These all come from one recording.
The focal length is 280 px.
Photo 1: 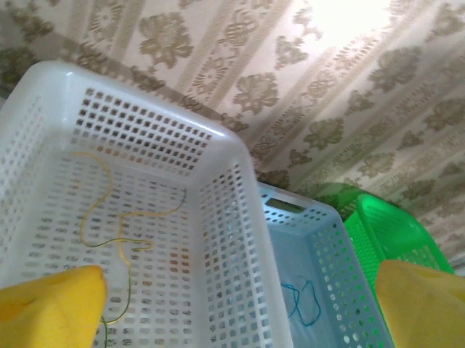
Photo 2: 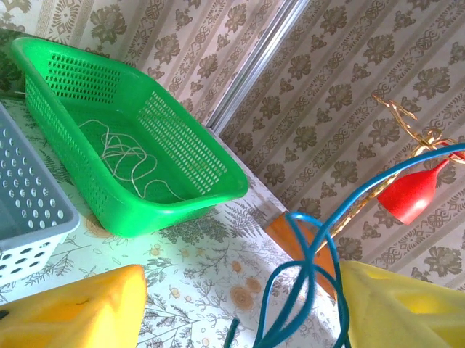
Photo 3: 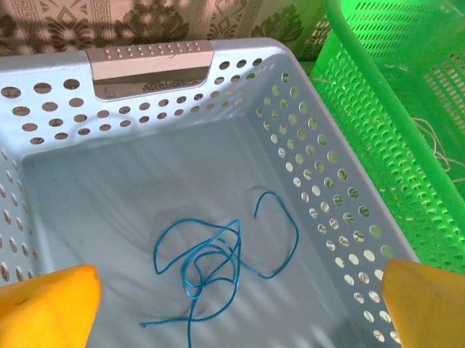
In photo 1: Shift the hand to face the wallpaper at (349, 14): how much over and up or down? right 13.4 cm / up 9.8 cm
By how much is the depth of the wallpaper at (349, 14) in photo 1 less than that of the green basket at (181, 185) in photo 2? 19.2 cm
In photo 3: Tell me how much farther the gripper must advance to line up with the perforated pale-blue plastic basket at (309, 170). 13.9 cm
